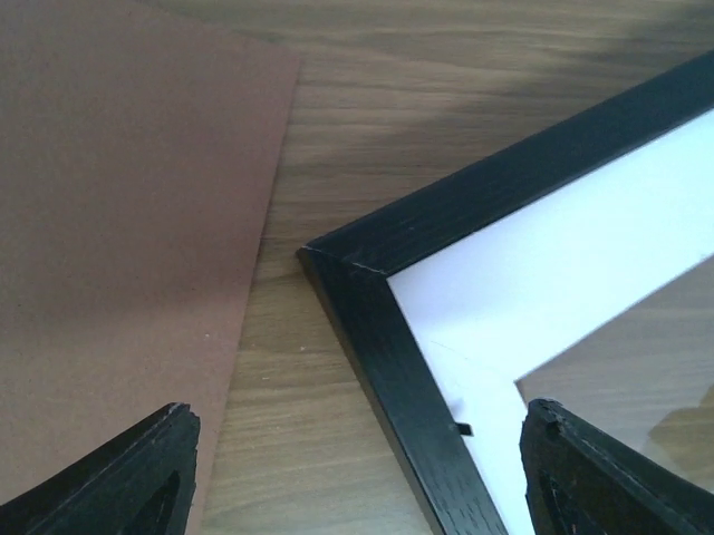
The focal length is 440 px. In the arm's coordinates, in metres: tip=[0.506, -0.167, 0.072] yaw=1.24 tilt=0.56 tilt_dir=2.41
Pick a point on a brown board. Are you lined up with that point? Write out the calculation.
Brown board: pixel (145, 114)
Spot straight below the gripper: (320, 384)
Offset right in the picture ≈ -0.056 m
Offset up in the picture ≈ 0.087 m
Picture right, in the arm's axes = (cos(yaw), sin(yaw)) = (cos(1.24), sin(1.24)) = (0.325, 0.946)
Picture up, in the arm's axes = (-sin(yaw), cos(yaw)) = (-0.946, 0.325)
Move = offset right * picture right + offset up * picture up = -0.056 * (0.325, 0.946) + 0.087 * (-0.946, 0.325) = (-0.101, -0.025) m
Goal = tip + move = (0.506, -0.167) + (-0.101, -0.025) = (0.405, -0.192) m
Distance to move = sqrt((-0.101)^2 + (-0.025)^2) = 0.104 m
Lined up (within 0.02 m)? 0.104 >= 0.02, so no
